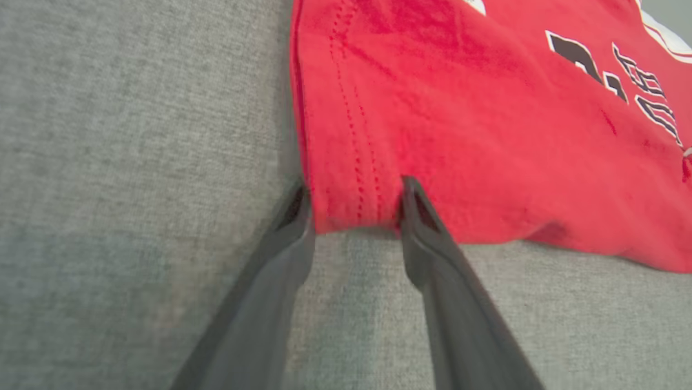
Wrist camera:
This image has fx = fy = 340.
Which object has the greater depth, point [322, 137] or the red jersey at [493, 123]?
red jersey at [493, 123]
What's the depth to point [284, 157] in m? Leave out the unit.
0.098
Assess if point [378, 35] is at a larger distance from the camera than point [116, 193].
yes
